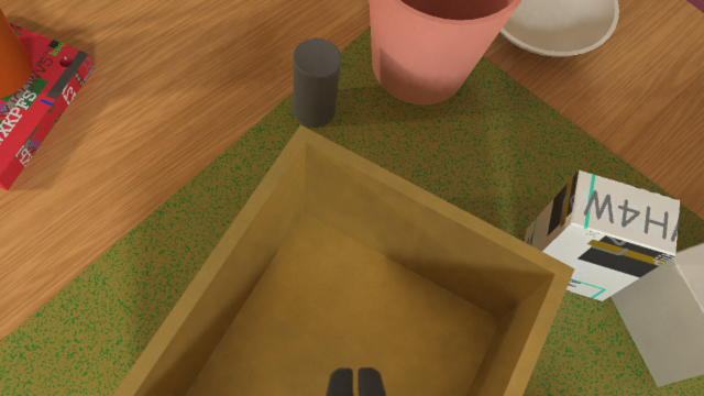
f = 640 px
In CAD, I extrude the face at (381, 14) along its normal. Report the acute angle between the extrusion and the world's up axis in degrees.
~82°

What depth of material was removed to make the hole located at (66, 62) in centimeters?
~0.6cm

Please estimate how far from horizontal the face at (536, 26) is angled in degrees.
~0°

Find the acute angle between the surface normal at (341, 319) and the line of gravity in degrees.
~0°

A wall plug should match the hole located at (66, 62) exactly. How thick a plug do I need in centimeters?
~0.8cm

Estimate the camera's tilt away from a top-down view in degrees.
~25°

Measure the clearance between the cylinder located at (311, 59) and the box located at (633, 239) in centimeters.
~13.6cm

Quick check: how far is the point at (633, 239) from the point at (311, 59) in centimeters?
~18.8cm

